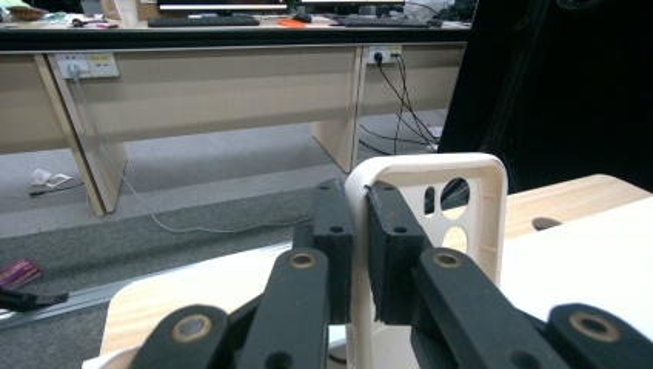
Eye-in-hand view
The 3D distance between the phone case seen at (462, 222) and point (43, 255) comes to 1.61 meters.
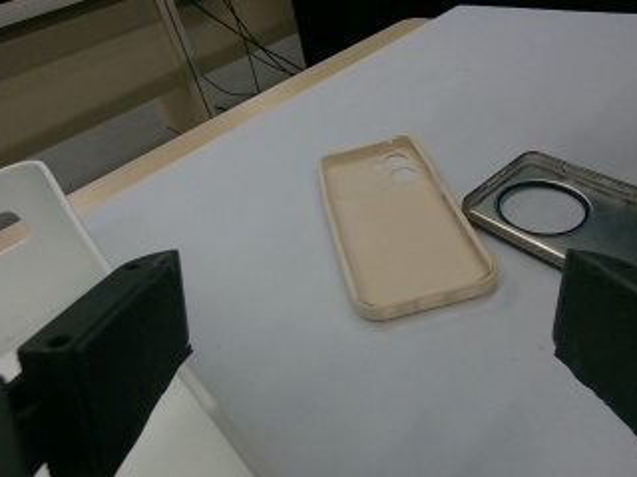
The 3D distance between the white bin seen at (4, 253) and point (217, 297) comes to 0.12 meters.
